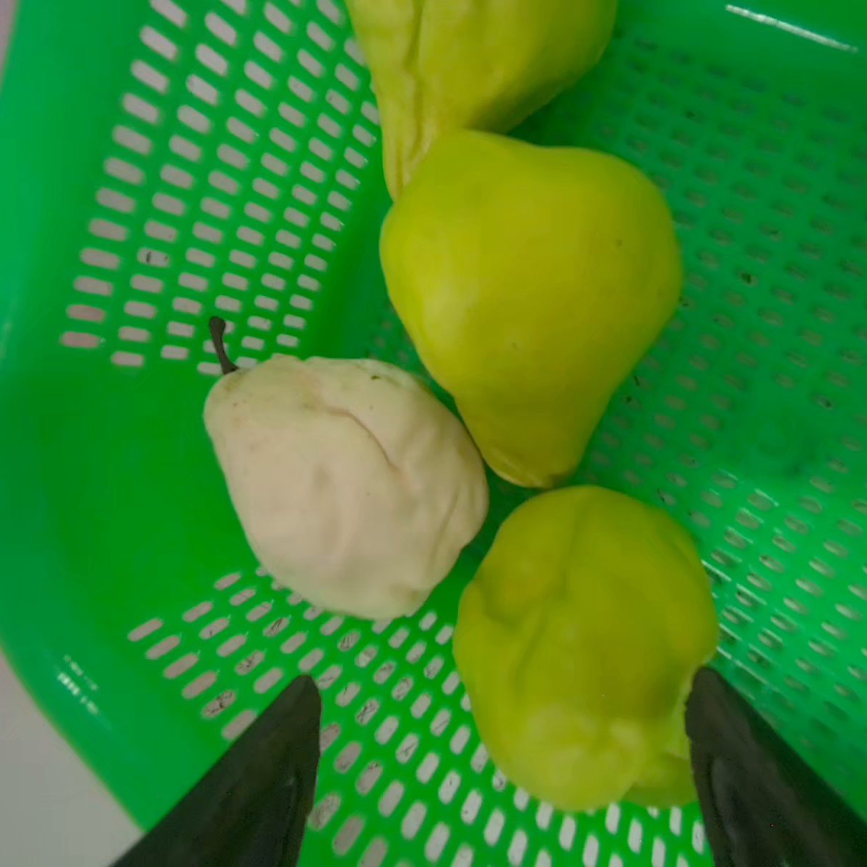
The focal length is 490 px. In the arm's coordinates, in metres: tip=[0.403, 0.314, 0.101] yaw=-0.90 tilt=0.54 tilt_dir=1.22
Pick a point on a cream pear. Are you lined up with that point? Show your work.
Cream pear: pixel (344, 488)
Going straight down, the gripper lands at: (521, 663)
Offset right in the image ≈ -0.046 m
Offset up in the image ≈ 0.035 m
Image right, in the arm's axes = (cos(yaw), sin(yaw)) = (cos(-0.90), sin(-0.90)) = (0.622, -0.783)
Image up, in the arm's axes = (-sin(yaw), cos(yaw)) = (0.783, 0.622)
Move = offset right * image right + offset up * image up = -0.046 * (0.622, -0.783) + 0.035 * (0.783, 0.622) = (-0.001, 0.058) m
New position = tip + move = (0.403, 0.314) + (-0.001, 0.058) = (0.402, 0.372) m
Distance to move = sqrt((-0.001)^2 + 0.058^2) = 0.058 m
Lined up (within 0.02 m)? 0.058 >= 0.02, so no
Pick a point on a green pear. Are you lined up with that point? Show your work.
Green pear: pixel (583, 646)
Going straight down, the gripper lands at: (521, 663)
Offset right in the image ≈ 0.014 m
Offset up in the image ≈ 0.006 m
Image right, in the arm's axes = (cos(yaw), sin(yaw)) = (cos(-0.90), sin(-0.90)) = (0.622, -0.783)
Image up, in the arm's axes = (-sin(yaw), cos(yaw)) = (0.783, 0.622)
Move = offset right * image right + offset up * image up = 0.014 * (0.622, -0.783) + 0.006 * (0.783, 0.622) = (0.013, -0.007) m
New position = tip + move = (0.403, 0.314) + (0.013, -0.007) = (0.416, 0.307) m
Distance to move = sqrt(0.013^2 + (-0.007)^2) = 0.015 m
Lined up (within 0.02 m)? 0.015 < 0.02, so yes
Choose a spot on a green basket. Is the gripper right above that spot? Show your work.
Green basket: pixel (35, 451)
Going straight down, the gripper lands at: (521, 663)
Offset right in the image ≈ -0.129 m
Offset up in the image ≈ 0.042 m
Image right, in the arm's axes = (cos(yaw), sin(yaw)) = (cos(-0.90), sin(-0.90)) = (0.622, -0.783)
Image up, in the arm's axes = (-sin(yaw), cos(yaw)) = (0.783, 0.622)
Move = offset right * image right + offset up * image up = -0.129 * (0.622, -0.783) + 0.042 * (0.783, 0.622) = (-0.047, 0.127) m
New position = tip + move = (0.403, 0.314) + (-0.047, 0.127) = (0.356, 0.441) m
Distance to move = sqrt((-0.047)^2 + 0.127^2) = 0.135 m
Lined up (within 0.02 m)? 0.135 >= 0.02, so no
